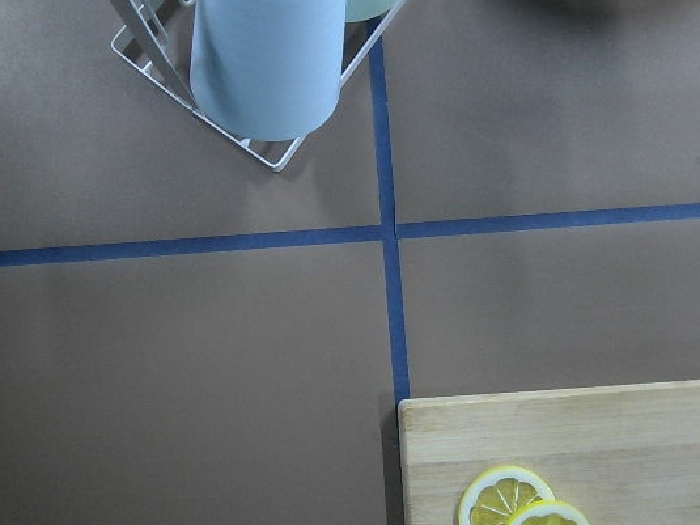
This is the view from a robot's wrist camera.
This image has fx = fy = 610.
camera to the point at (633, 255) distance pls Roughly 39.2 cm.
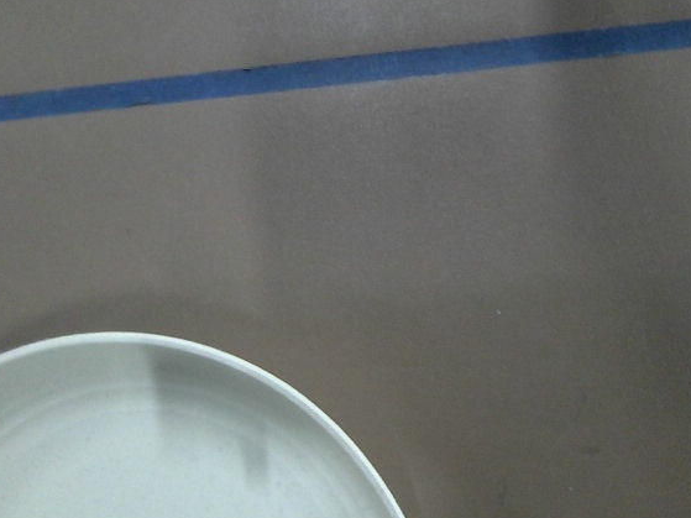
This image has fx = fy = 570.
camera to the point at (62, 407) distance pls Roughly 21.3 cm.
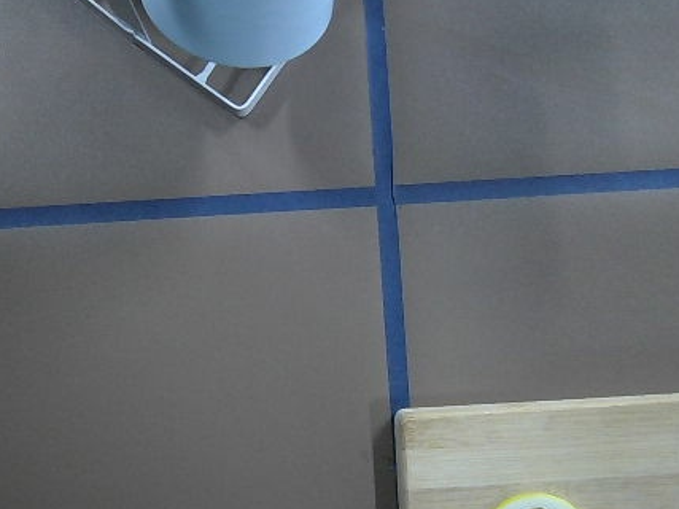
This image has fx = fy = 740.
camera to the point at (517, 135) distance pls Roughly 38.0 cm.
